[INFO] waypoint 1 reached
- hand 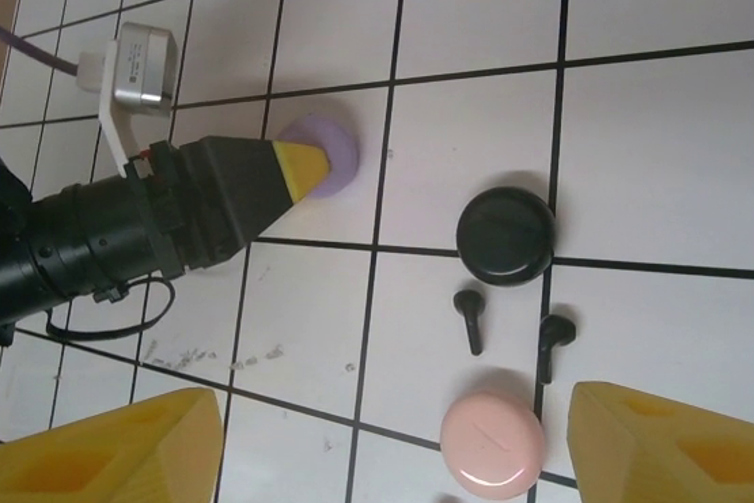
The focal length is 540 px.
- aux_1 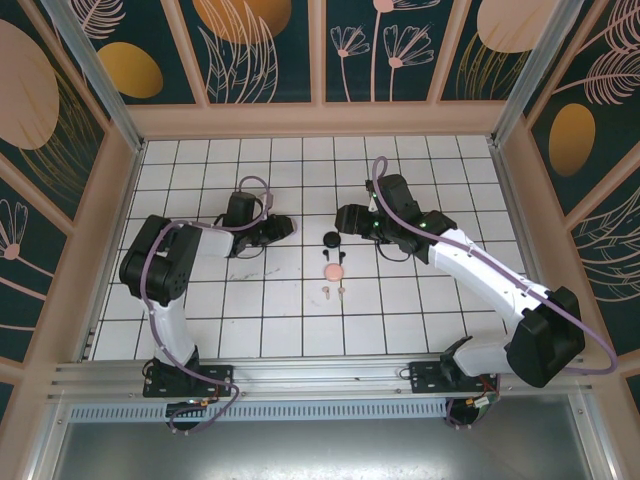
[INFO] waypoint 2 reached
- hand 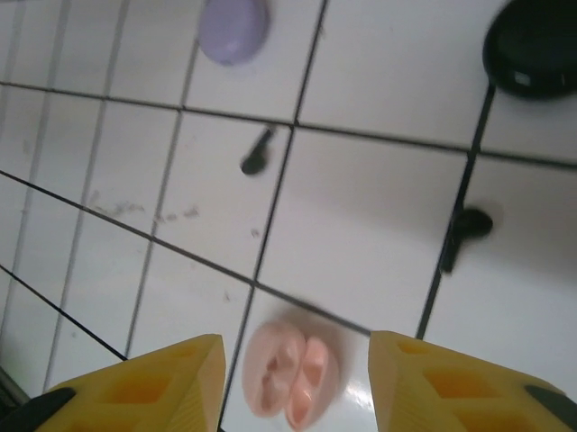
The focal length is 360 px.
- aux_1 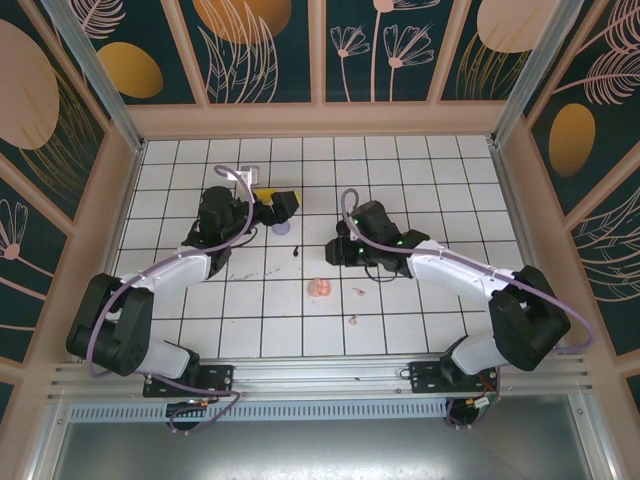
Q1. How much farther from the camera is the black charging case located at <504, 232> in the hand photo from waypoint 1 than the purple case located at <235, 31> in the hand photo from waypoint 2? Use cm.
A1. 3.7 centimeters

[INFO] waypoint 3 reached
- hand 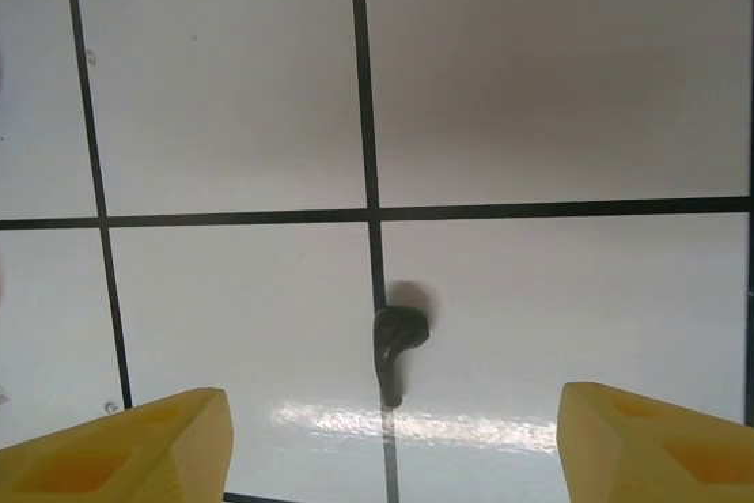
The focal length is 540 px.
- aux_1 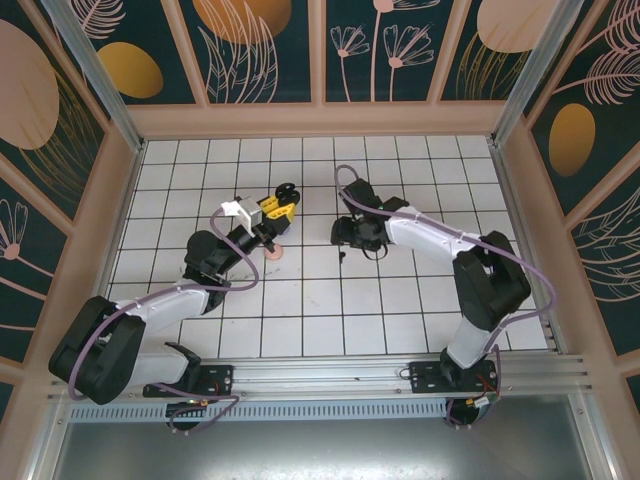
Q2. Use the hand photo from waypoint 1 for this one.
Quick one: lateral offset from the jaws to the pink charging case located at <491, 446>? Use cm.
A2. 4.8 centimeters to the right

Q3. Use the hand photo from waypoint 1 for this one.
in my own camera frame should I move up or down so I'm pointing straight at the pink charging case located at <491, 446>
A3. Down

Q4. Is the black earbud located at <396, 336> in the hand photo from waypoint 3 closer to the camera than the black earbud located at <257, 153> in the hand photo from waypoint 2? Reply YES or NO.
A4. YES

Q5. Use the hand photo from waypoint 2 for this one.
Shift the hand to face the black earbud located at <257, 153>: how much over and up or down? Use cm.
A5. 2.2 centimeters to the left; 1.0 centimeters up

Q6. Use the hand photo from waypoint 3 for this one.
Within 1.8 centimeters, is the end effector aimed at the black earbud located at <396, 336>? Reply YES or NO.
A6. NO

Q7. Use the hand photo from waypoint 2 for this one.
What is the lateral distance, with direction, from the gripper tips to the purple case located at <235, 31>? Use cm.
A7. 3.5 centimeters to the left

